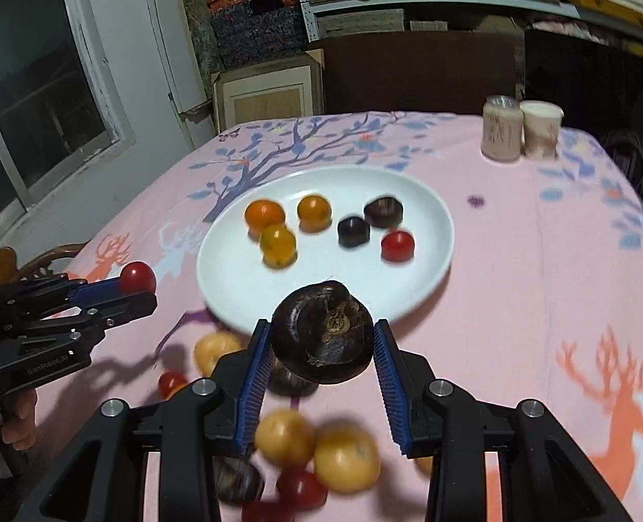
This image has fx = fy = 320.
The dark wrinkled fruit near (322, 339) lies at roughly 4.4 in from the camera.
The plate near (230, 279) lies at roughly 12.4 in from the camera.
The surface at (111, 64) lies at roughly 38.6 in from the camera.
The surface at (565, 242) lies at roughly 10.6 in from the camera.
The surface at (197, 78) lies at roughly 55.8 in from the camera.
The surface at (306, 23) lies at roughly 45.2 in from the camera.
